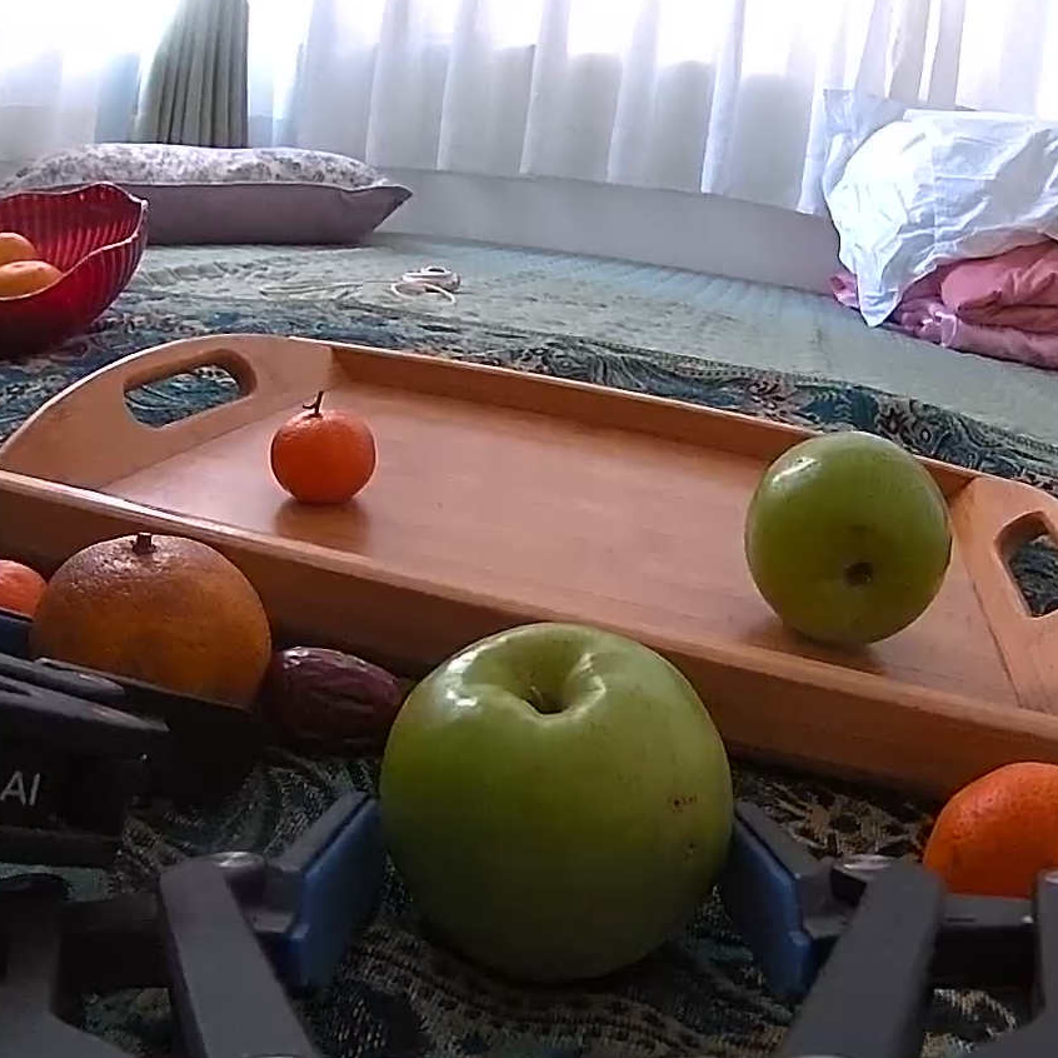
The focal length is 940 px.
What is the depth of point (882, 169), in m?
1.352
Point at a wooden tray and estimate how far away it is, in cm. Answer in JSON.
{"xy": [517, 494], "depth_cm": 34.1}
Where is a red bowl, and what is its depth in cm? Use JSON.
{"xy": [79, 229], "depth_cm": 62.3}
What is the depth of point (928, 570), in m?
0.232
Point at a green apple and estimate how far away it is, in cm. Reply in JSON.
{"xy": [552, 772], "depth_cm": 11.2}
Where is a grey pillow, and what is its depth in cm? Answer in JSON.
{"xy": [204, 195], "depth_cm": 130.6}
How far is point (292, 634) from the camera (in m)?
0.231
